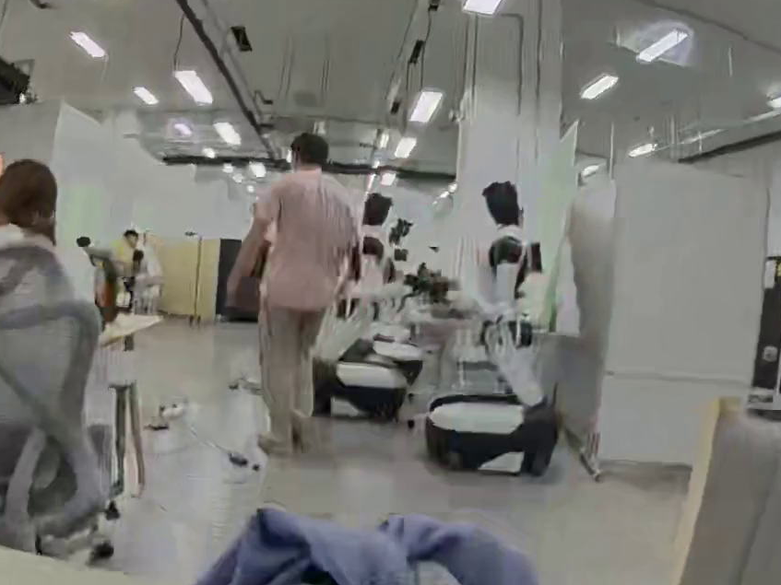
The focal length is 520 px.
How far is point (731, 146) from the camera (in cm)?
641.9
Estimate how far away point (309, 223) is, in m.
2.542
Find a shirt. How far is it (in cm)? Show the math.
Location: (312, 215)
Edge pixels: (303, 170), (313, 310)
Apparent span = √((313 − 303)² + (310 − 170)²) = 140 px
Actual span ≈ 71.5 cm
Depth = focal length × actual span / apparent span = 520 × 71.5 / 140 = 265.6 cm
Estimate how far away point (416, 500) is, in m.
2.238
